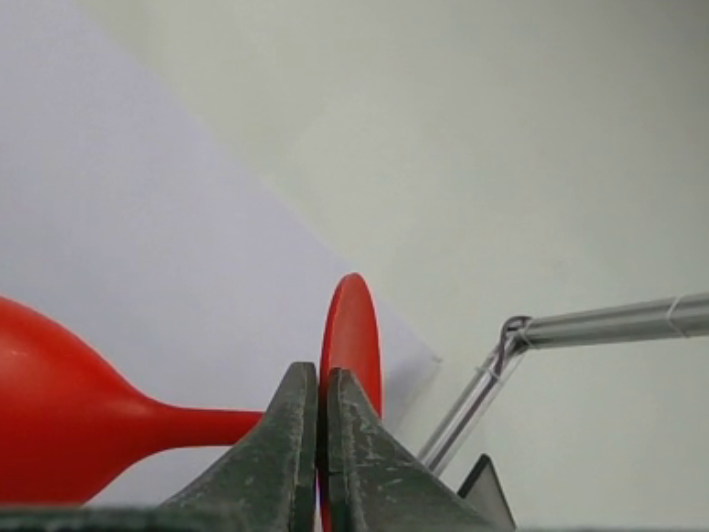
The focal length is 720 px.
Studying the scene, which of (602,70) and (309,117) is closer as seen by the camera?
(309,117)

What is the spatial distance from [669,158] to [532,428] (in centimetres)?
57.4

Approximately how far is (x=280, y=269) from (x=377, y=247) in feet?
0.511

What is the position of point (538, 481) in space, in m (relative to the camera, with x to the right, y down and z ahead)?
(0.287, 0.337, 1.111)

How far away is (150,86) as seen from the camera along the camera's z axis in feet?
3.047

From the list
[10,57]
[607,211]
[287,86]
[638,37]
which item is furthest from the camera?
[638,37]

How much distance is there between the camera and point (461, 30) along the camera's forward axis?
116.2cm

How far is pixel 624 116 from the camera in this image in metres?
1.286

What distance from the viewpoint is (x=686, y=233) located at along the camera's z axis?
1309 millimetres

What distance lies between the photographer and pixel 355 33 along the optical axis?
107.9 cm

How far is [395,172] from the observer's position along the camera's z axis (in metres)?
1.075

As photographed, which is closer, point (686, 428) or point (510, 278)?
point (510, 278)

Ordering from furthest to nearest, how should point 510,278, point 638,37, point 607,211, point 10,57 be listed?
point 638,37
point 607,211
point 510,278
point 10,57

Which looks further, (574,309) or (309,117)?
(574,309)

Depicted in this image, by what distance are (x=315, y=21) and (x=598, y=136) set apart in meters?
0.536

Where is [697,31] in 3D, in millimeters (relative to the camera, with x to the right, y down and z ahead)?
(655, -447, 1393)

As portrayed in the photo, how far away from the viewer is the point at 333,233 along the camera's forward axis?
3.342 ft

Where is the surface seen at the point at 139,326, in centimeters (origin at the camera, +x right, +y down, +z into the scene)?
(-26.7, 7.5, 87.9)

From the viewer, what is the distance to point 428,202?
1093 millimetres

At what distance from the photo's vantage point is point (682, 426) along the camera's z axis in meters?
1.245

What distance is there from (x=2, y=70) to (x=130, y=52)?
16.0 centimetres

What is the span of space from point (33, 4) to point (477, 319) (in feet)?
2.453

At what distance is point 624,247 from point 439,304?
1.266ft
